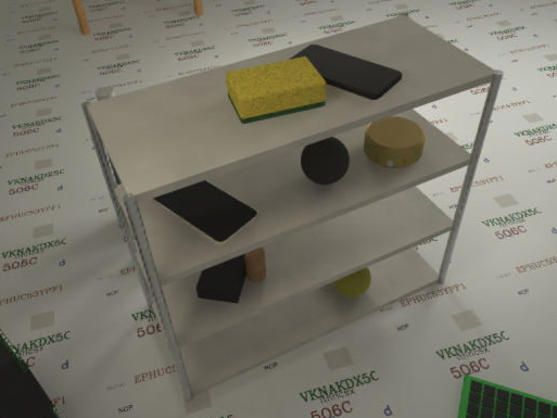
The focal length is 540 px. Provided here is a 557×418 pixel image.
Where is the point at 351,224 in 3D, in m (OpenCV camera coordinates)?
(0.119, 0.025, 0.890)

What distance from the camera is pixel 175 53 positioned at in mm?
1645

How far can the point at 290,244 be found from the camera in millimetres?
861

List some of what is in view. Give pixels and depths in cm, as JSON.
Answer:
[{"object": "phone", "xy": [351, 72], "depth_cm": 69.0}, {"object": "ball", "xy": [325, 161], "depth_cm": 70.8}, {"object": "box", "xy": [223, 280], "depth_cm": 77.9}]

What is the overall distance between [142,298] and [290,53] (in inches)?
20.21

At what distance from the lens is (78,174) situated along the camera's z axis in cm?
124.1

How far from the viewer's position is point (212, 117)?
642 mm

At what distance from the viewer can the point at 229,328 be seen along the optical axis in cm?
91.3

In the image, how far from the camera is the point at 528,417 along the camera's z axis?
78.3cm

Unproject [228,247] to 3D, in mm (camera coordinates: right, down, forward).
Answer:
(-62, 48, 676)

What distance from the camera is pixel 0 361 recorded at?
0.586m

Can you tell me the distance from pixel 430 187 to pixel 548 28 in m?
0.870

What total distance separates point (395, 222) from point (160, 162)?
0.449 m

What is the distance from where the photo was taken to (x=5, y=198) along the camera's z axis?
1189 millimetres
